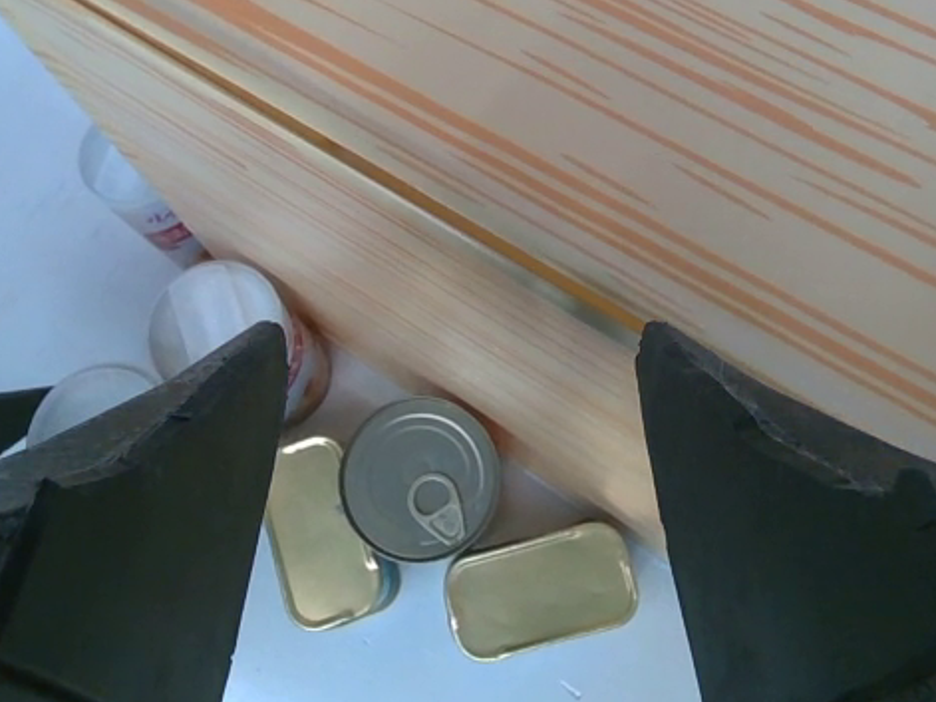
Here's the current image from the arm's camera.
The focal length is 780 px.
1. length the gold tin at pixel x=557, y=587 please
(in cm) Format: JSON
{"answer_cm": 9.4}
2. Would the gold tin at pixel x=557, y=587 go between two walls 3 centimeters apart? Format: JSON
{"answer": false}
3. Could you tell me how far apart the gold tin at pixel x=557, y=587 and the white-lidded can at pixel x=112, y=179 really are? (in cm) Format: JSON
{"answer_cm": 31.0}
